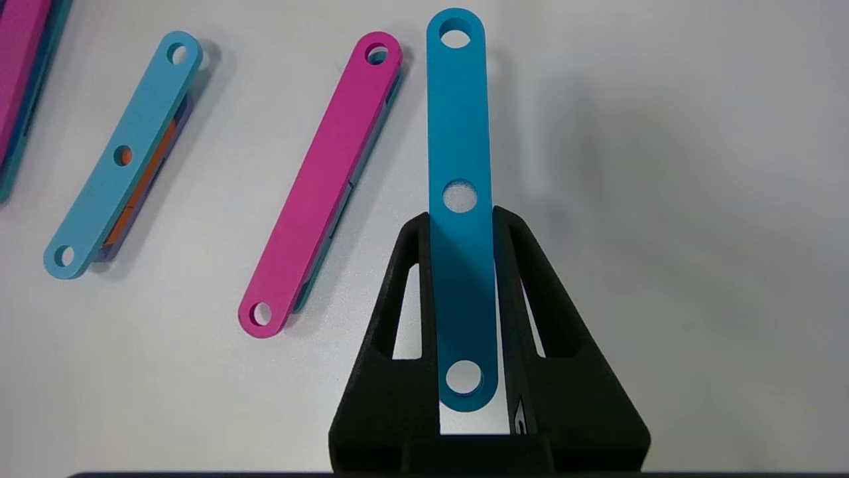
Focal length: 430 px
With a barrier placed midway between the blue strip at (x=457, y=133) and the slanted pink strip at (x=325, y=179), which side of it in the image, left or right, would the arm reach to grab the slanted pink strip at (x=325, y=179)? left
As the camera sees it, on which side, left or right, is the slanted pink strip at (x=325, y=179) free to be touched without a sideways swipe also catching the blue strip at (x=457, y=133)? left
